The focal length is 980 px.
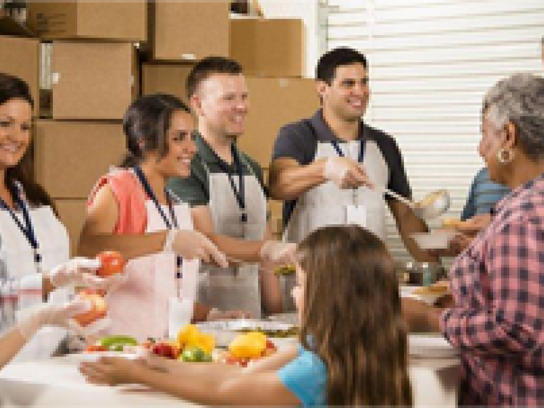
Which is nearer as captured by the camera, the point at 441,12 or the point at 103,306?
the point at 103,306

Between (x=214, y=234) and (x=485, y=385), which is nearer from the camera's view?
(x=485, y=385)

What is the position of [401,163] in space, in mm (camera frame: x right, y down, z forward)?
(527, -163, 3998)

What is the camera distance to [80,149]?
13.1 ft

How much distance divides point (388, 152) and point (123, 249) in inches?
56.7

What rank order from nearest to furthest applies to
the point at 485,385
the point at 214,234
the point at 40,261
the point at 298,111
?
the point at 485,385
the point at 40,261
the point at 214,234
the point at 298,111

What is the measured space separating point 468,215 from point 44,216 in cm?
186

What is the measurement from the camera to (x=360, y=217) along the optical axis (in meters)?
3.87

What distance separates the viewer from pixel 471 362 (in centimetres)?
223

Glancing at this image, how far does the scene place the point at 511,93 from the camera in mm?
2180

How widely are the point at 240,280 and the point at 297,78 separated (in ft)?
4.34

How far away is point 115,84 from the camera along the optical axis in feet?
13.1

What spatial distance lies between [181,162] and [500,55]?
2082mm

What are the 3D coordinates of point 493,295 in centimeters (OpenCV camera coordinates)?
(46, 19, 207)

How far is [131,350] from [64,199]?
1.73 metres

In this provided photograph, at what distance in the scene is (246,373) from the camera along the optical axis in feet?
6.71

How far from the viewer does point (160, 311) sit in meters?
2.87

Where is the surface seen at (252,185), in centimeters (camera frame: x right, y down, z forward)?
(-7, -7, 361)

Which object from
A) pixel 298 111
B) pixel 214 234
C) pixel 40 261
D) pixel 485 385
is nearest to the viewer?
pixel 485 385

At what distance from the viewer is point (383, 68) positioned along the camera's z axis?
478cm

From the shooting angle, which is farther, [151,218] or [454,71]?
[454,71]

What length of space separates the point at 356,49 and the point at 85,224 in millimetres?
2300

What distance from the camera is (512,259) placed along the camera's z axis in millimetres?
2031
